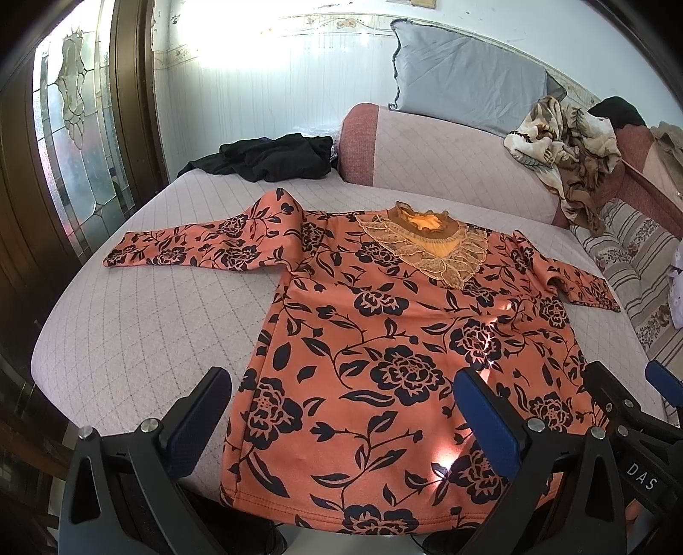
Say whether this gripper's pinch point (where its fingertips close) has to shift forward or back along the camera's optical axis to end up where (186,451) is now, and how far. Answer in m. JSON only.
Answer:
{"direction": "back", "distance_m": 0.068}

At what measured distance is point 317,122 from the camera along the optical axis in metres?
0.84

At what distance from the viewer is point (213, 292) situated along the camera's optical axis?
1.087 ft

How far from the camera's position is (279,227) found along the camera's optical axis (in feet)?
1.25

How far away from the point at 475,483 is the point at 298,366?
209mm

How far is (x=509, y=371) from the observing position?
0.844 feet

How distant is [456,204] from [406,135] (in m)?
0.24

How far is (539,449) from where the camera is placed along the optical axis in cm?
4.9

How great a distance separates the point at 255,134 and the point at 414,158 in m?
0.67

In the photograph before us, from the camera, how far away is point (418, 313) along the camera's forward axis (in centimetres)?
31.3

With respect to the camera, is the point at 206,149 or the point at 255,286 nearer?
the point at 255,286

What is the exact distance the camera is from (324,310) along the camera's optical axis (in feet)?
1.02

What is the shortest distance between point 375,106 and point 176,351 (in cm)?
85.3

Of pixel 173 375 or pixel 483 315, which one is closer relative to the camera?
pixel 173 375

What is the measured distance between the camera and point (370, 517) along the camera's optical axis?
0.522 ft

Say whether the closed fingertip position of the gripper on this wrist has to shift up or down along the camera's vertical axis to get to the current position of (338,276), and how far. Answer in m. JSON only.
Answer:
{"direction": "up", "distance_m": 0.057}

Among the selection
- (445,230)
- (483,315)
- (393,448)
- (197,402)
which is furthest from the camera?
(445,230)

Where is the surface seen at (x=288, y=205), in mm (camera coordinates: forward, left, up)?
(405, 86, 142)

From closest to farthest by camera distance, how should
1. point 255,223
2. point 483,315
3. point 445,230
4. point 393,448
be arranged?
point 393,448, point 483,315, point 255,223, point 445,230

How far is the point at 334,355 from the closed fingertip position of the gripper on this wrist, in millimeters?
135

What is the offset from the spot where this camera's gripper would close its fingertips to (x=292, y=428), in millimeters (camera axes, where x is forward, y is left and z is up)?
(81, 43, -87)

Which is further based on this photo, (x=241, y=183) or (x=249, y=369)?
(x=241, y=183)

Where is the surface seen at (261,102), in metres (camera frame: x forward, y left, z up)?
(0.789, 0.307, 0.738)

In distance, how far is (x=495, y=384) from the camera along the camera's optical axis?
24.4 cm

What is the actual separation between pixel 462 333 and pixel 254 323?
24.8cm

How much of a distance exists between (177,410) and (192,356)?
8.57 inches

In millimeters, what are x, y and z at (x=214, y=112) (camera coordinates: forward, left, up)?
(813, 532, 754)
